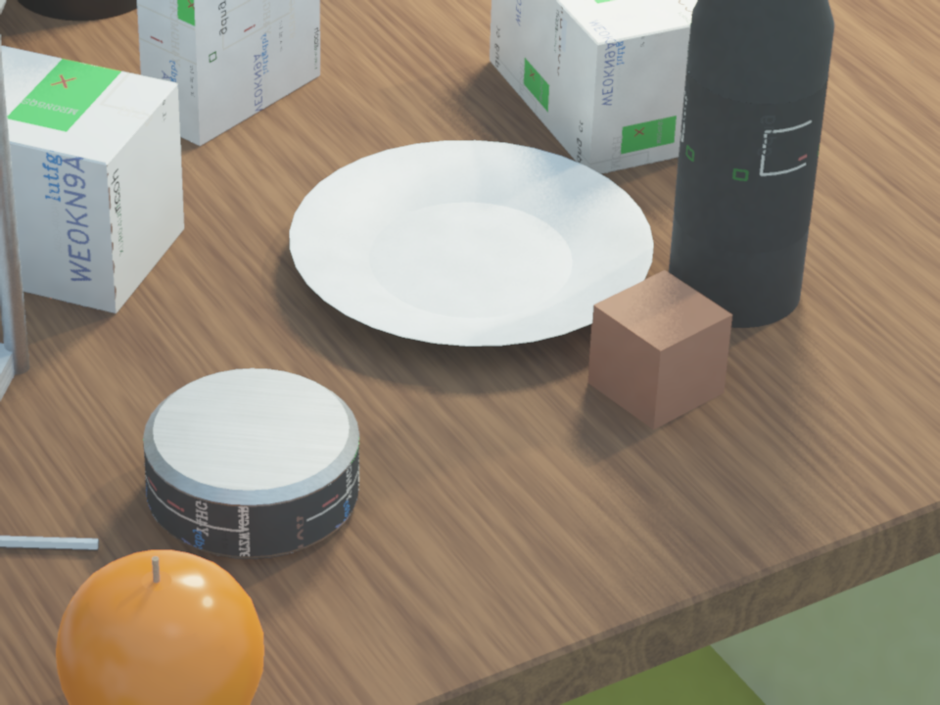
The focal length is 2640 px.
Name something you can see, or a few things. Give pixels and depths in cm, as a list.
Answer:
- block (659, 349): 108.0 cm
- plate (469, 242): 120.4 cm

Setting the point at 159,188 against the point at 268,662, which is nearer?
the point at 268,662

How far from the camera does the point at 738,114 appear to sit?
3.608 feet

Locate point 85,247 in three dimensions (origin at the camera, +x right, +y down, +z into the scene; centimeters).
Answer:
(-16.6, -4.5, 114.2)

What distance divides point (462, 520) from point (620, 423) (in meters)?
0.092

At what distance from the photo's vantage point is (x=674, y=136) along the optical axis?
4.151 feet

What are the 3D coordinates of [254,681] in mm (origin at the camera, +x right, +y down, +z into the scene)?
(-76, 115, 929)

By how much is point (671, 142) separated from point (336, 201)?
0.557ft

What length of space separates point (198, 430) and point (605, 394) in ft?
0.605

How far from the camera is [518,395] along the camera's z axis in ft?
3.676

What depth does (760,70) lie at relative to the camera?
3.561ft

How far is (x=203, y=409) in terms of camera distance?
1049mm

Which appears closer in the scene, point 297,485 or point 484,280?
point 297,485

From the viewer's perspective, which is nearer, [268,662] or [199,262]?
[268,662]

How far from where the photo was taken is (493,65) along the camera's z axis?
133.8 centimetres

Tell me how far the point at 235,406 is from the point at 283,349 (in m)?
0.094

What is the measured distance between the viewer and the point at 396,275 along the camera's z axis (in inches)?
46.51

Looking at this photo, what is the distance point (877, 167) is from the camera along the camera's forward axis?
127.2 centimetres
